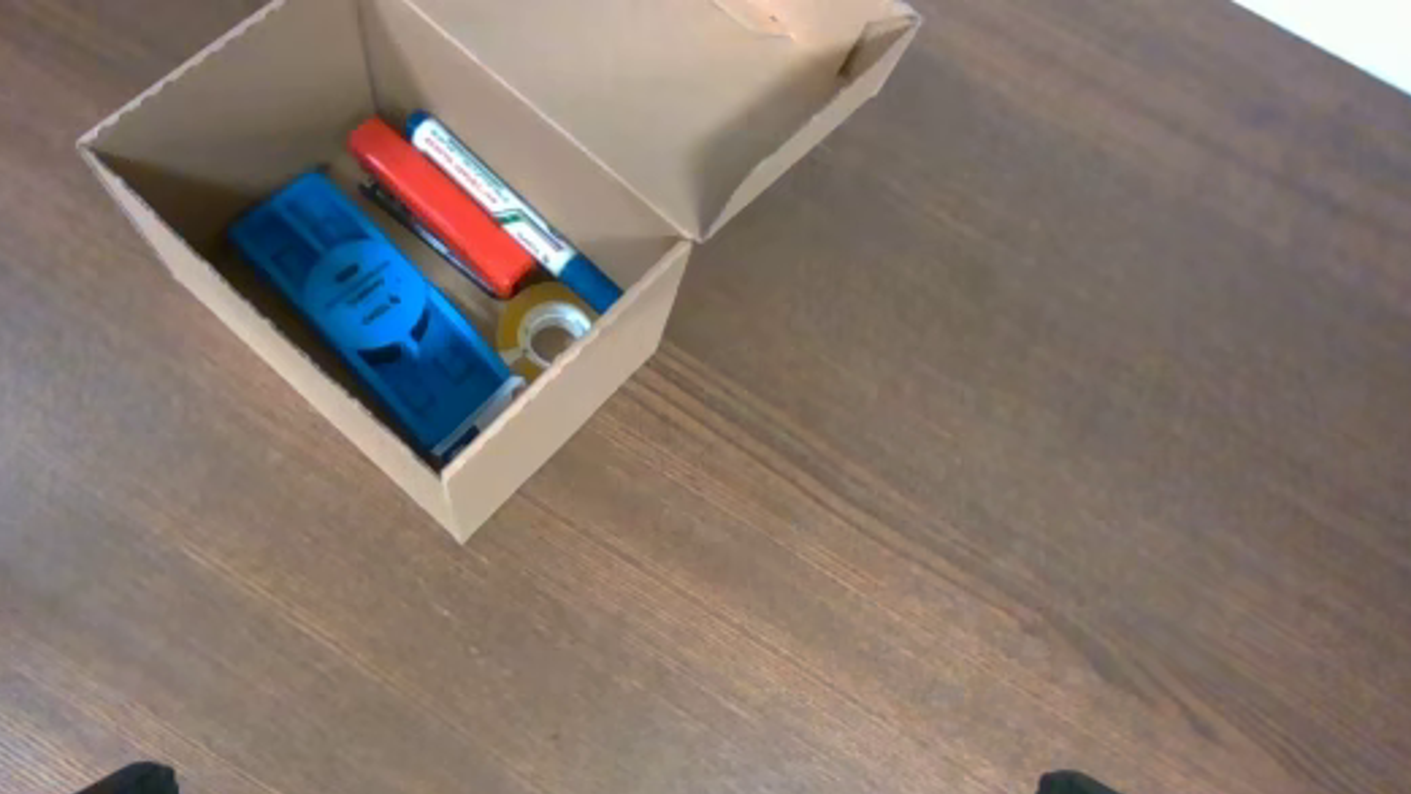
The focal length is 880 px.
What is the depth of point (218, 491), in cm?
39.3
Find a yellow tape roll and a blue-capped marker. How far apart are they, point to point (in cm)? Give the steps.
Yellow tape roll: at (548, 310), depth ~ 41.4 cm
Blue-capped marker: at (434, 139), depth ~ 40.1 cm
Gap across the image ~ 9.2 cm
Depth gap = 41.4 - 40.1 = 1.3 cm
Straight-line distance = sqrt(gap across the image**2 + depth gap**2) = sqrt(9.2**2 + 1.3**2) = 9.3 cm
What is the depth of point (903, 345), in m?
0.45
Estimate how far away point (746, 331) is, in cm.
43.9
